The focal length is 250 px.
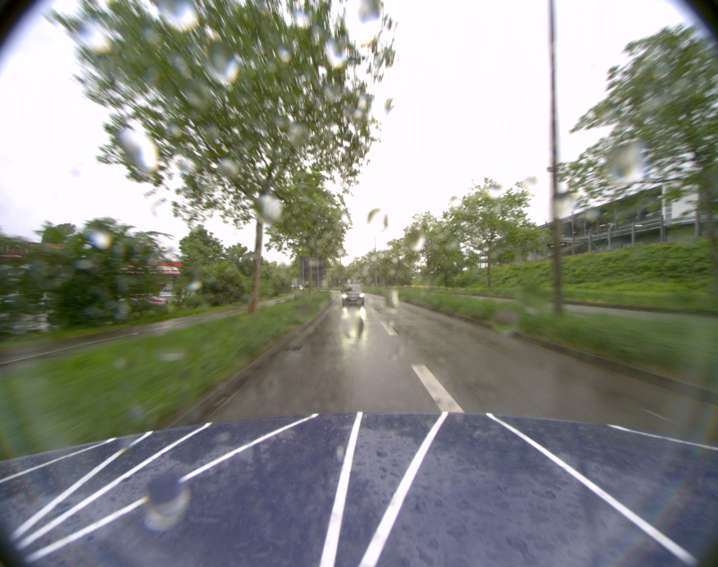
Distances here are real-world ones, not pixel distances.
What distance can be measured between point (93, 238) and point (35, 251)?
2.41m

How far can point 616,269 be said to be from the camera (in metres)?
30.0

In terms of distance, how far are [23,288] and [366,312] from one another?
13514 mm

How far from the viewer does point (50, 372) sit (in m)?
4.62

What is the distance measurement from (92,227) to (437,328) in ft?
46.0

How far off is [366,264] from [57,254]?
2518 inches

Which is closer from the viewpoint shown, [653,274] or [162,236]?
[162,236]

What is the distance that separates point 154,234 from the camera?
13213 millimetres

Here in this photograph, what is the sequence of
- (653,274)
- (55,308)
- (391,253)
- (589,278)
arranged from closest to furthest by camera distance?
1. (55,308)
2. (653,274)
3. (589,278)
4. (391,253)

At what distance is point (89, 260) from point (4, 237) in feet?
7.49

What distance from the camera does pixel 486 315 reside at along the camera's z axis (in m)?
8.39

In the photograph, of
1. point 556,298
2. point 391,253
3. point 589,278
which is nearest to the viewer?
point 556,298

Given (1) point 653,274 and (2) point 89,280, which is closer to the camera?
(2) point 89,280

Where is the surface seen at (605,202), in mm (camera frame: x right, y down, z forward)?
(13333, -4537, 13716)

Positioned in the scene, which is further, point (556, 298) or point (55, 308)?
point (55, 308)

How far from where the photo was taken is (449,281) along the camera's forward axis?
68306 millimetres

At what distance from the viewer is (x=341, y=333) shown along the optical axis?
878 centimetres

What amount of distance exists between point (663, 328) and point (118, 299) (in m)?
19.1

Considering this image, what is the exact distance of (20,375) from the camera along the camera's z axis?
17.1 ft

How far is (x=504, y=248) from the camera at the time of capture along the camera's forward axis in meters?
24.4

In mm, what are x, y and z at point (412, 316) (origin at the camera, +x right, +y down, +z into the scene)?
(2430, 1421, 11691)

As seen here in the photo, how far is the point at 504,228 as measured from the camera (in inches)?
912

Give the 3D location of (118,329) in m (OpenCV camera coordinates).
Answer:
(-10.18, 1.83, 10.60)
